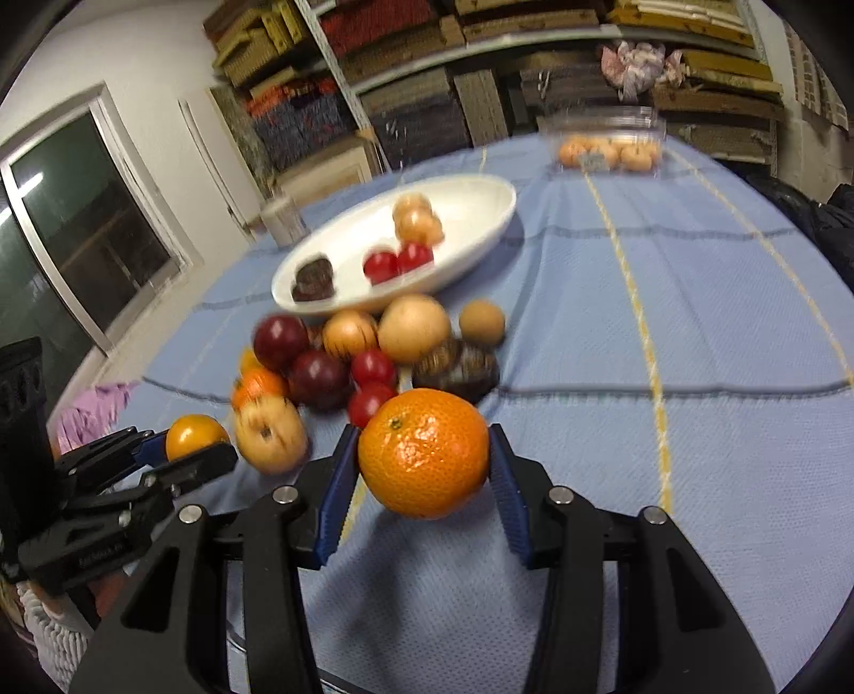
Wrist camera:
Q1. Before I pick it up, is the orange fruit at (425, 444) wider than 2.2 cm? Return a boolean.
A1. True

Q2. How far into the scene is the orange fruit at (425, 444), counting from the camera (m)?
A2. Roughly 0.097 m from the viewpoint.

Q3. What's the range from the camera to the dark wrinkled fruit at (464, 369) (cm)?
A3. Its depth is about 16.5 cm.

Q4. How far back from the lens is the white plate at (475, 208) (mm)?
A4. About 321 mm from the camera.

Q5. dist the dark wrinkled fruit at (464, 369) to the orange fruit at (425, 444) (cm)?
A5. About 7.4 cm.

